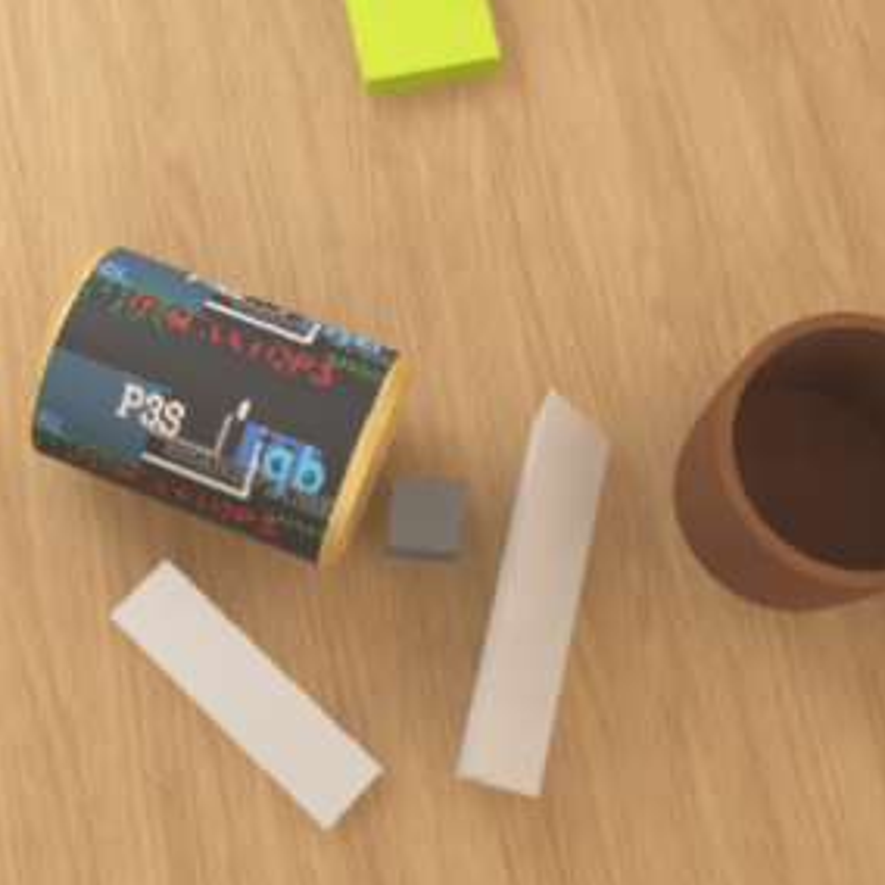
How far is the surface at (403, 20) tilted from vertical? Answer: 90 deg
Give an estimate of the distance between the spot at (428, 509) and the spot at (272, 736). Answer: 91 mm
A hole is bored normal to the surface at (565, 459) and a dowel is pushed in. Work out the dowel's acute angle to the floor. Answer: 27 deg
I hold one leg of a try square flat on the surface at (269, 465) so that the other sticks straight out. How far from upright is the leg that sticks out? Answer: 31 deg
